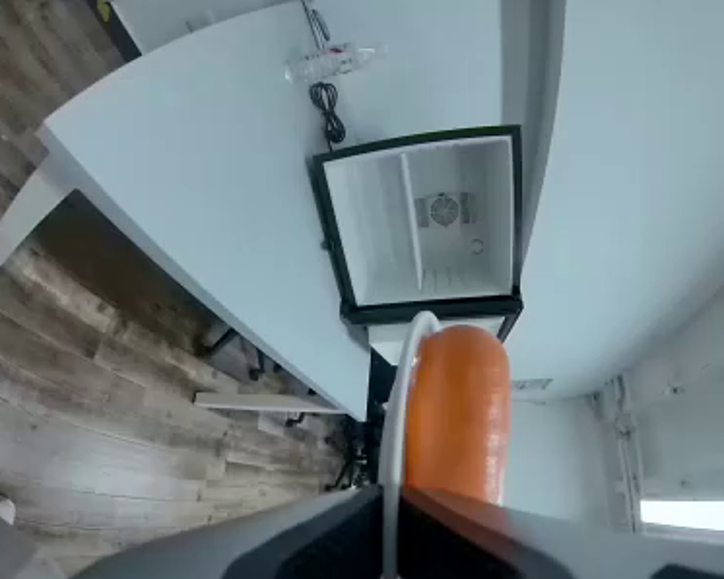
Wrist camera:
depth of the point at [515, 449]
122.1 inches
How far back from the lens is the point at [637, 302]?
62.5 inches
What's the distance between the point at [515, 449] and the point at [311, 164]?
155.3 inches
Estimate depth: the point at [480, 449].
4.1 inches
